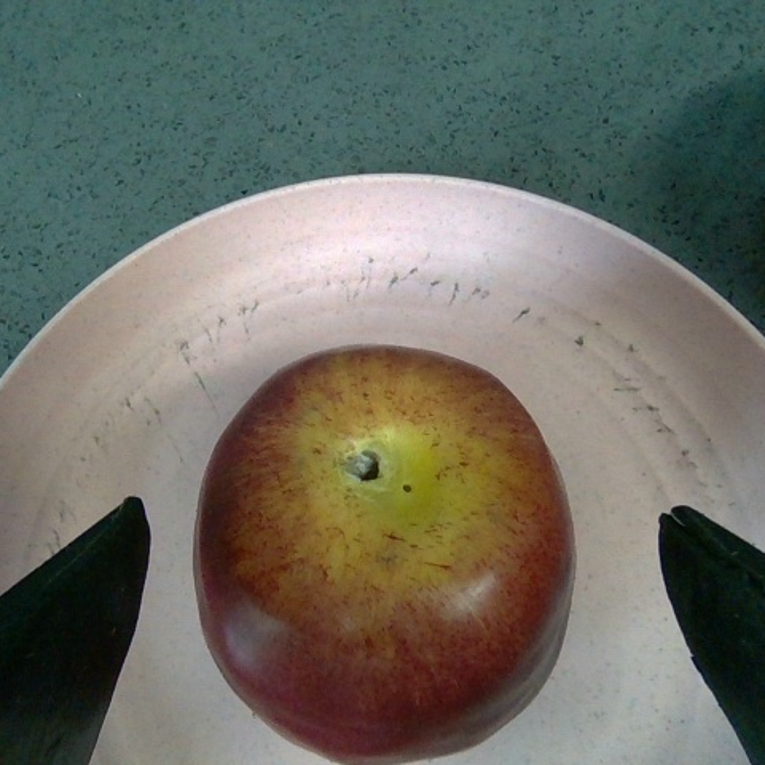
Operator: What side-to-side motion aligns the claw with the apple in cm?
Robot: 0.2cm to the left
Operator: can u tell if the plate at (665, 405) is left or right of gripper
(A) left
(B) right
Robot: (B) right
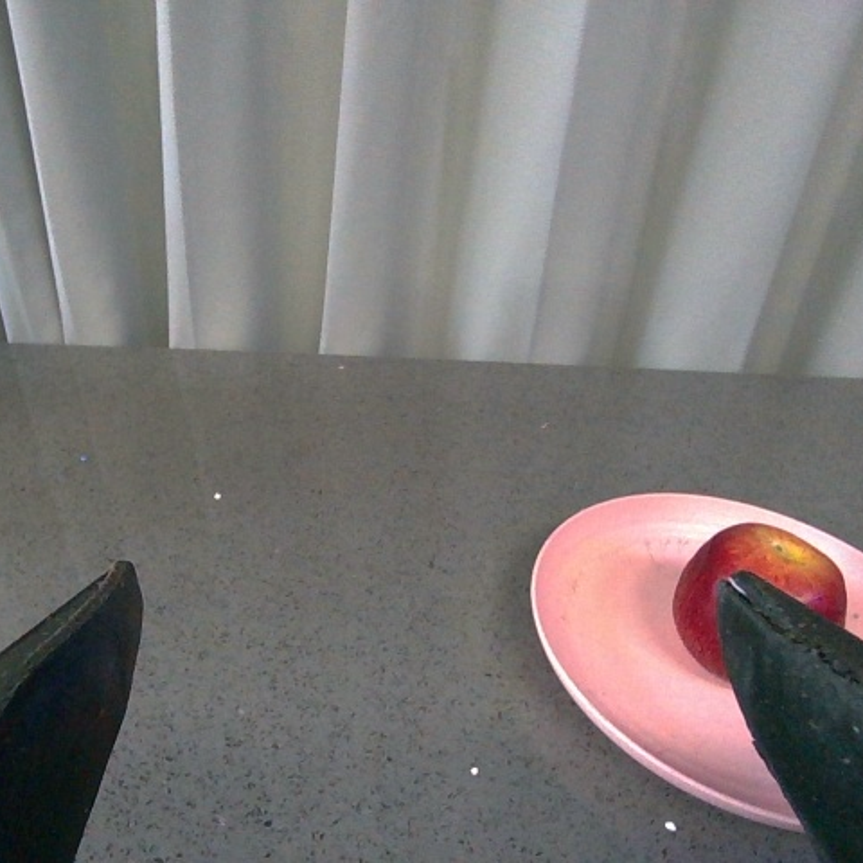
Operator: What side-to-side motion aligns the claw with the plate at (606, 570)?
(A) 15.0cm to the right
(B) 15.0cm to the left
Robot: (A) 15.0cm to the right
Operator: can u tell if the apple is left or right of gripper
(A) left
(B) right
Robot: (B) right
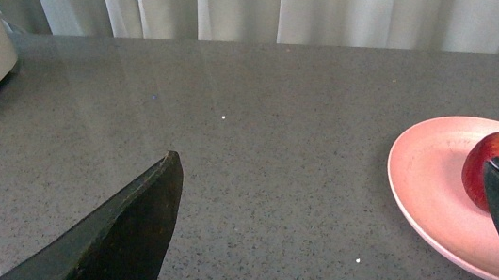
Operator: What side-to-side motion aligns the claw with the plate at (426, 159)?
(A) 14.9cm to the left
(B) 14.9cm to the right
Robot: (B) 14.9cm to the right
